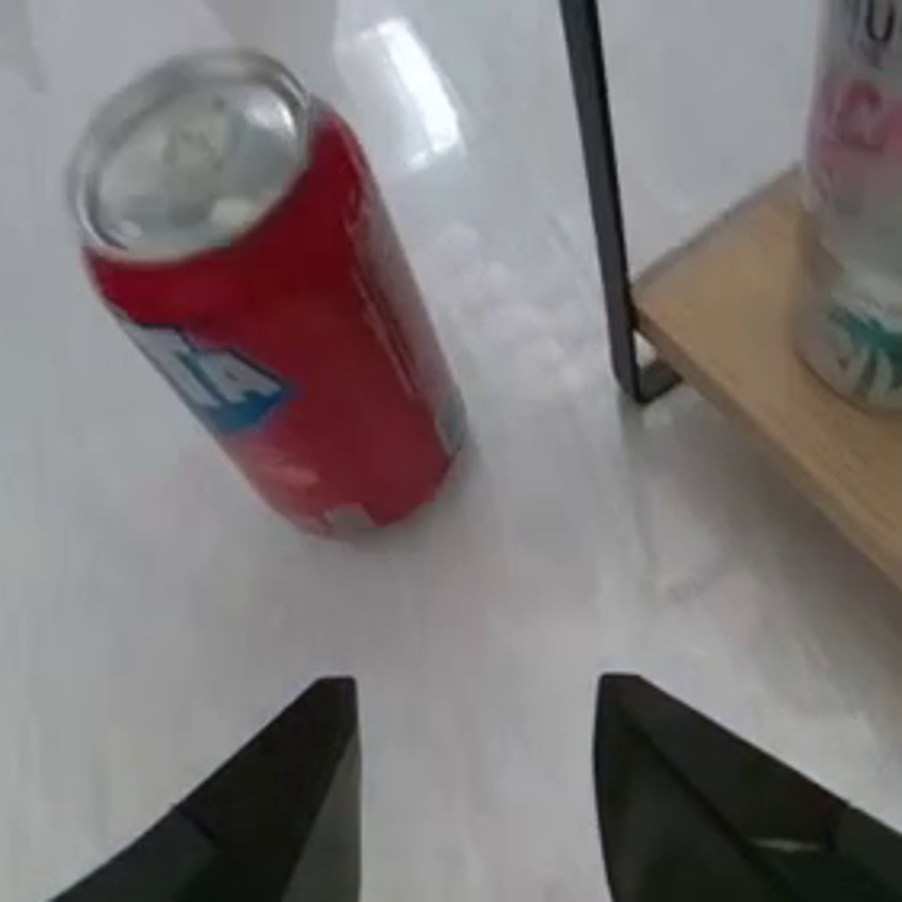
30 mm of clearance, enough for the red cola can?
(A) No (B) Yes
A
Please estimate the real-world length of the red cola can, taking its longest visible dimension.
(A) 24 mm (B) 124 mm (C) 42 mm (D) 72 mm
B
